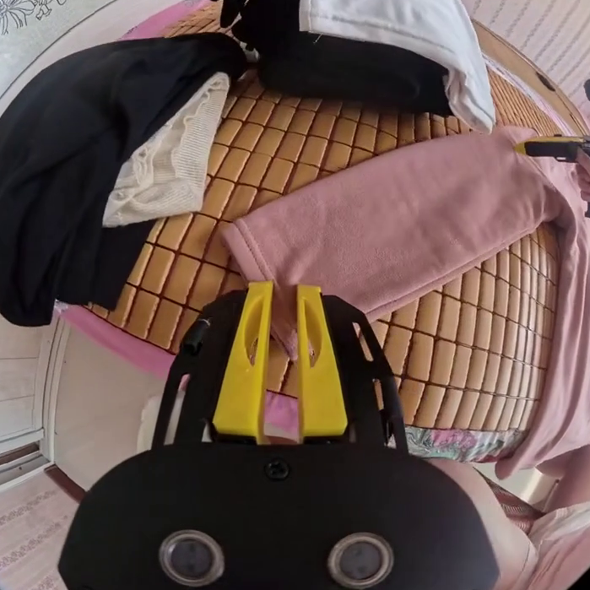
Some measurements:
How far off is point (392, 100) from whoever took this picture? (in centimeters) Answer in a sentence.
The image puts point (392, 100) at a depth of 18.5 cm.
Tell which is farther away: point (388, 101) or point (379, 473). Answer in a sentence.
Looking at point (388, 101) and point (379, 473), the one further back is point (388, 101).
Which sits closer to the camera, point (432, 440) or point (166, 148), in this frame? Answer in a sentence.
Between point (432, 440) and point (166, 148), the one more in the foreground is point (166, 148).
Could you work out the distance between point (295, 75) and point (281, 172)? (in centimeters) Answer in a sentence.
Taking depth into account, point (295, 75) and point (281, 172) are 11.3 cm apart.
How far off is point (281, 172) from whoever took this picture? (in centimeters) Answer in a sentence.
The z-distance from the camera to point (281, 172) is 20.7 cm.
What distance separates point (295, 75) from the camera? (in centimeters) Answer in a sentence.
From where the picture was taken, point (295, 75) is about 18.1 cm away.
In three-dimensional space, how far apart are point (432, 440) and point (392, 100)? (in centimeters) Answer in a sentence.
In the real scene, point (432, 440) and point (392, 100) are separated by 35.2 cm, point to point.
